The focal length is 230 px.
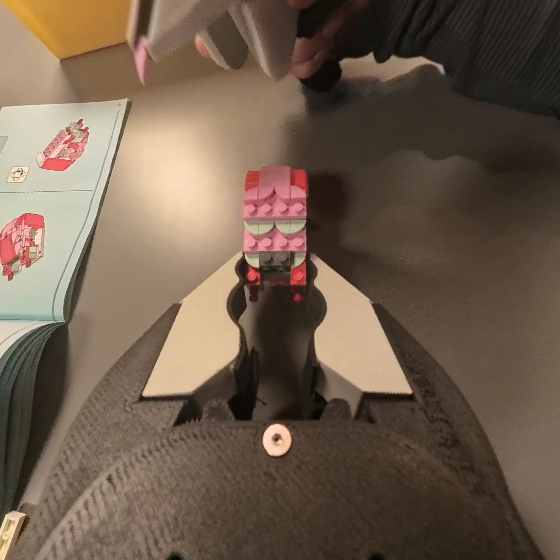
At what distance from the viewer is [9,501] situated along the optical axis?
0.125m

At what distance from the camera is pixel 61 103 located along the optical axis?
218 mm

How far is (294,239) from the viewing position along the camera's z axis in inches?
4.67

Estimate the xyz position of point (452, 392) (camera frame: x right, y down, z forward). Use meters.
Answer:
(0.047, 0.030, 0.064)

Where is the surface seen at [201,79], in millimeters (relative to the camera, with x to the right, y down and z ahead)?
(-71, -183, 214)

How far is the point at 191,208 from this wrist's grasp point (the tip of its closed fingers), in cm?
8.0

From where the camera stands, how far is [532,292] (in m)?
0.140

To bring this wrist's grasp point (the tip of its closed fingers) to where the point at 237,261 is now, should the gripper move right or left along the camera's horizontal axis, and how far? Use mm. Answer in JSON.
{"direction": "left", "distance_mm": 22}

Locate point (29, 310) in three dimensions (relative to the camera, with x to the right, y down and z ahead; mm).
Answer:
(-164, 20, 154)

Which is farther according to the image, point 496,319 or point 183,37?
point 496,319

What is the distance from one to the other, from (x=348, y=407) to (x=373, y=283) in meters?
0.103

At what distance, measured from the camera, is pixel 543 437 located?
119mm

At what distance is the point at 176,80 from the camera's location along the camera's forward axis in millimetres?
216

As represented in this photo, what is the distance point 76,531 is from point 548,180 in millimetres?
272

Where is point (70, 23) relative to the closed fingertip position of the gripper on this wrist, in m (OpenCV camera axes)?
(-0.190, -0.217, 0.061)

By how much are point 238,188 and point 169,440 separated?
0.536 ft

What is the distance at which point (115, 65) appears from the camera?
22.8 centimetres

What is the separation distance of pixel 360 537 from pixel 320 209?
159mm

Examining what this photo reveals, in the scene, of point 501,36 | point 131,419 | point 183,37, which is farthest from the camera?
point 501,36

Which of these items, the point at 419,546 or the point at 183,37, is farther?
the point at 183,37

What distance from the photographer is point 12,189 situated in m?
0.190

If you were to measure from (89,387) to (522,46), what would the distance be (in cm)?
34.1

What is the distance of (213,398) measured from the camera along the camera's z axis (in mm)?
66

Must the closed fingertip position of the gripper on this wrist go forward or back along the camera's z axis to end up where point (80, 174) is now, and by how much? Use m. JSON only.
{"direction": "forward", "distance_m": 0.038}

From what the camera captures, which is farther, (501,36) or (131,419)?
(501,36)

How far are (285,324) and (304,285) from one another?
3.5 cm

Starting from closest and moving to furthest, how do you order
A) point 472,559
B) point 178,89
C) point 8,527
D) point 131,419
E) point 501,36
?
point 472,559 < point 131,419 < point 8,527 < point 501,36 < point 178,89
